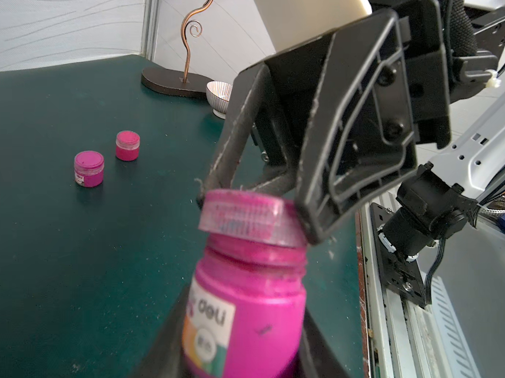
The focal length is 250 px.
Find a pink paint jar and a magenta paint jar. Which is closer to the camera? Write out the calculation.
Pink paint jar: pixel (88, 163), depth: about 31.2 cm
Magenta paint jar: pixel (244, 315), depth: about 5.9 cm
Comparison: 5.9 < 31.2
Closer to the camera: magenta paint jar
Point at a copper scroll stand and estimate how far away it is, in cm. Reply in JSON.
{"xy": [176, 83], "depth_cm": 63.6}
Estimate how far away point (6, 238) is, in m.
0.246
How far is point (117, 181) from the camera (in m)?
0.350
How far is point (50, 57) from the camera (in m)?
0.539
